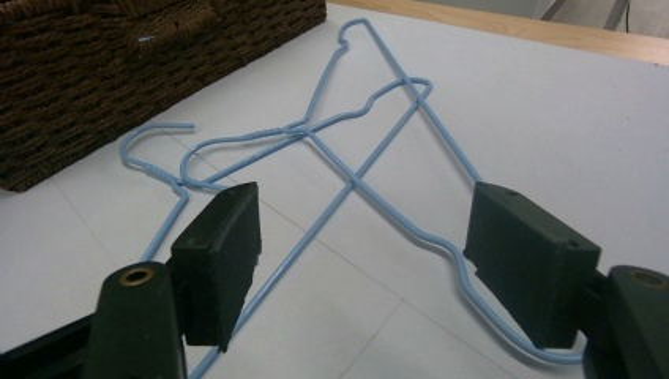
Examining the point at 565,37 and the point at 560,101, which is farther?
the point at 565,37

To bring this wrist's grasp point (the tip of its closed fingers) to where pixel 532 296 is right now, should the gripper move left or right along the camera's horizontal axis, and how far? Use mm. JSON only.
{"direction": "right", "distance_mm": 35}

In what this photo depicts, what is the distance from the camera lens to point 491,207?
0.291ft

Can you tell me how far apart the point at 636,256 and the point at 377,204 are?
13.7 cm

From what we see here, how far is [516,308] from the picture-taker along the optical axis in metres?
0.080

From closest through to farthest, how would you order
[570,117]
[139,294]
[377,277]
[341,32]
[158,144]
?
[139,294] → [377,277] → [570,117] → [158,144] → [341,32]

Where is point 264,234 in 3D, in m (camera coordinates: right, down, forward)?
(-0.044, 0.029, 0.216)

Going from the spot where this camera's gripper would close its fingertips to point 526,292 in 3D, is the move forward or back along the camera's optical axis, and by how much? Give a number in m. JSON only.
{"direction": "back", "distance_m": 0.036}

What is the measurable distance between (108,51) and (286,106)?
0.148m

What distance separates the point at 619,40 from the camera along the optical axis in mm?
351

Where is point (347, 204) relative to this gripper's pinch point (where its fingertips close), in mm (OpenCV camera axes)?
(0, 4, 112)

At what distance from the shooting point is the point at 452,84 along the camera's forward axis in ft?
0.992

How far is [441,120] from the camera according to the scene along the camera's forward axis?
27.0cm

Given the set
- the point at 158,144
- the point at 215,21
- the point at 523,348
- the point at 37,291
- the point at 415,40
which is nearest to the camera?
the point at 523,348

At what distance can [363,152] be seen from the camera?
257mm

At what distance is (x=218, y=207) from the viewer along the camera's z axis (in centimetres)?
8.6

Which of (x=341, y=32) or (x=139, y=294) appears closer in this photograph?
(x=139, y=294)

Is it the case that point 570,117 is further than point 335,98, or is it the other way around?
point 335,98

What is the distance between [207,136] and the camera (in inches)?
11.63

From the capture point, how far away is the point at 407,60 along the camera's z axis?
1.112 ft

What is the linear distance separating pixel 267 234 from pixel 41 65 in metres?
0.211

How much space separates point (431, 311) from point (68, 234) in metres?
0.245

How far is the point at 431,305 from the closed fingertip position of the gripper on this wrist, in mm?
89

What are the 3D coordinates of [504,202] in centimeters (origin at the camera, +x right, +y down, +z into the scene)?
(4.2, 0.4, 8.5)

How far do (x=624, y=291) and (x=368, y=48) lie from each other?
1.154 ft

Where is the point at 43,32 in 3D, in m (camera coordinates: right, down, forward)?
(-0.205, -0.110, 0.240)

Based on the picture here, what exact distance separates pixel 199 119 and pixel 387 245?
0.216 meters
